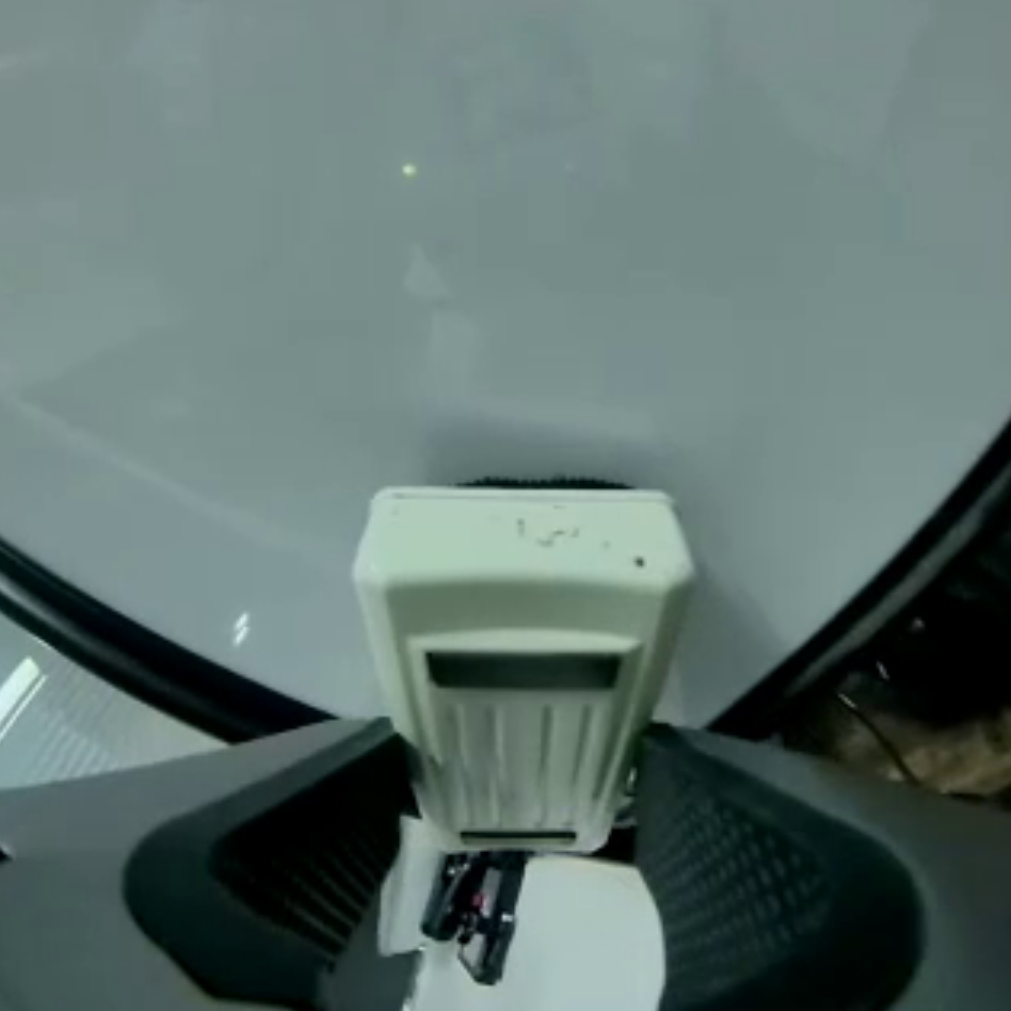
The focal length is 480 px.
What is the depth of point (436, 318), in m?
0.081
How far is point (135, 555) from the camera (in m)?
0.133
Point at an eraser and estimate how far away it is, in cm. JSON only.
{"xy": [523, 612], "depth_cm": 7.1}
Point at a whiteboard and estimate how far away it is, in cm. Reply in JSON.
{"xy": [462, 65], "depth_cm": 5.8}
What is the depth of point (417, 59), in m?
0.058
